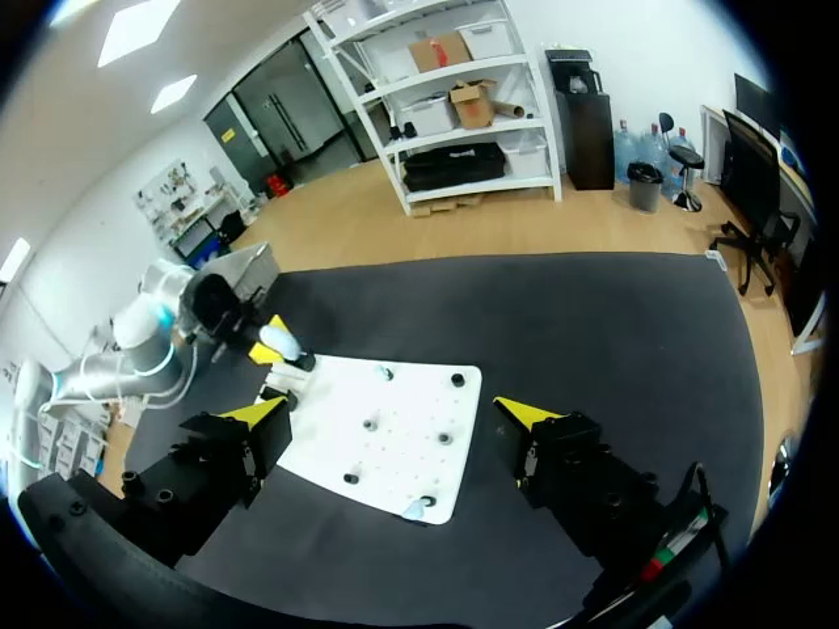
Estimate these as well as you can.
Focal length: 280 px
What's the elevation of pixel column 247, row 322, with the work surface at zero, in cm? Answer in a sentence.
It's 8.0 centimeters up.
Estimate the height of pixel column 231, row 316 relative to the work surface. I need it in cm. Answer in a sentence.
It's 10.2 centimeters up.
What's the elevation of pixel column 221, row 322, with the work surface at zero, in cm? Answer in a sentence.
It's 10.9 centimeters up.
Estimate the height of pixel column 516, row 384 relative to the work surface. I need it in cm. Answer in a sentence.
It's 0.0 centimeters up.
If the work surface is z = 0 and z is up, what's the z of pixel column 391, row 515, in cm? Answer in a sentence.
It's 0.0 centimeters up.
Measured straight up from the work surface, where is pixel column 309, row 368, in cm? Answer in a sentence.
It's 1.6 centimeters up.
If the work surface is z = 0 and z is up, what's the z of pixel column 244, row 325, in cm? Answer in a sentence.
It's 8.1 centimeters up.
